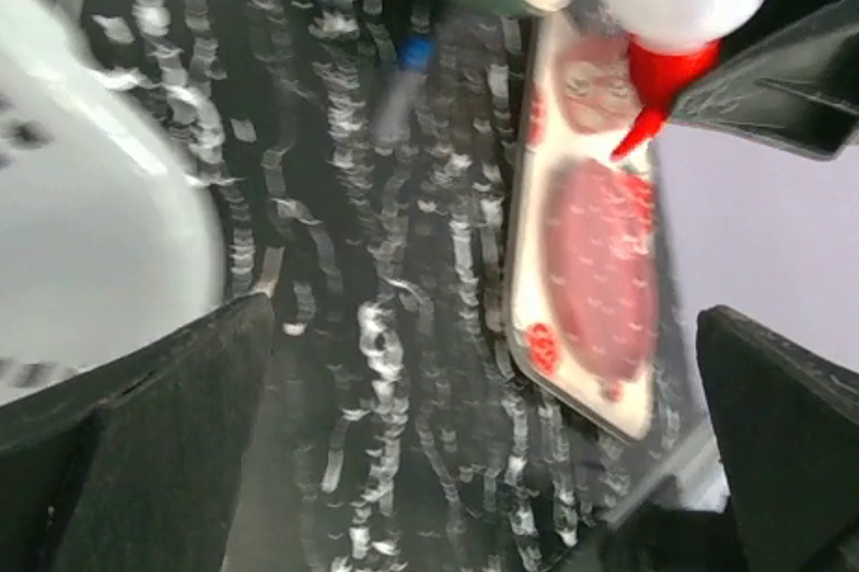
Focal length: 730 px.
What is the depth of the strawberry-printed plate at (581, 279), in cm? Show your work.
Actual size ≈ 32.5 cm
Edge pixels: (581, 36), (581, 411)
Size in pixels = 411 − 36 = 375 px
Depth = focal length × actual size / size in pixels = 730 × 32.5 / 375 = 63.3 cm
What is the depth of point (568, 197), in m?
0.594
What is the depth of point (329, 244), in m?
0.373
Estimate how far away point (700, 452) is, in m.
0.856
